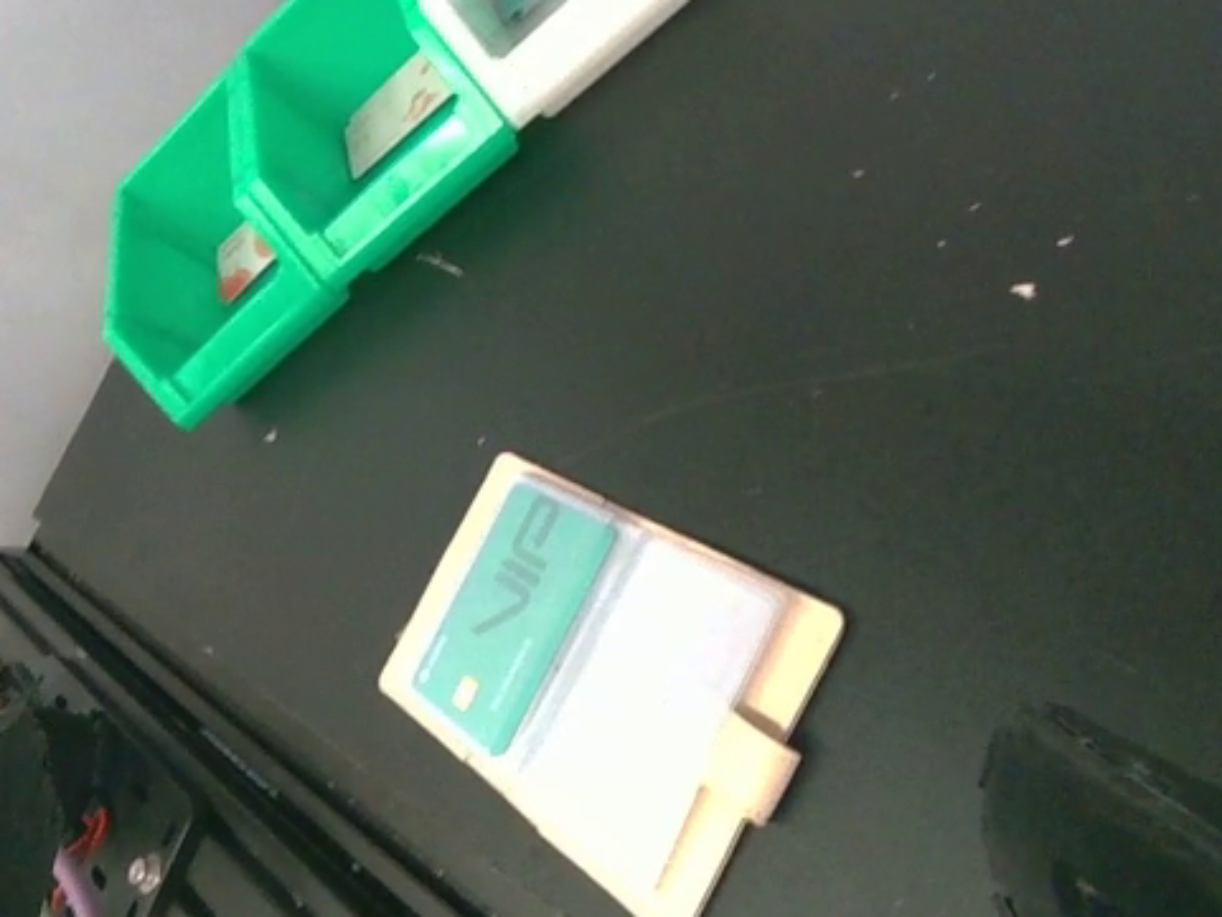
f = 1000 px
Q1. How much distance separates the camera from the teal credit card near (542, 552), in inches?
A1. roughly 14.1 in

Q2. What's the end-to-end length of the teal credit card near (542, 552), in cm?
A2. roughly 8.8 cm

